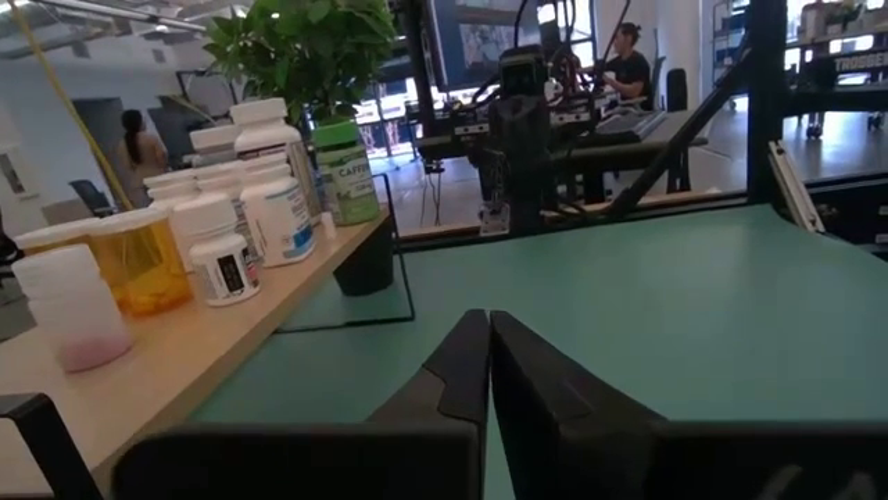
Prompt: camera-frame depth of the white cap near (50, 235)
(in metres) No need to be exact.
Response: Roughly 0.27 metres from the viewpoint.

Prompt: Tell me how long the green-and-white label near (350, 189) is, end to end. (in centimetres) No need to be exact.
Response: Probably 7 centimetres.

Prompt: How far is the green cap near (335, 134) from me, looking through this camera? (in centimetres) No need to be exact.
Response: 42 centimetres, roughly.

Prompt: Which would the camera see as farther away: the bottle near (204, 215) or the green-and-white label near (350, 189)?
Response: The green-and-white label is further away.

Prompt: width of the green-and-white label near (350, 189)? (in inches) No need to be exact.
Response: About 2 inches across.

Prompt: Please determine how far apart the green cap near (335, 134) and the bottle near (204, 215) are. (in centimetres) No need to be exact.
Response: Estimated: 18 centimetres.

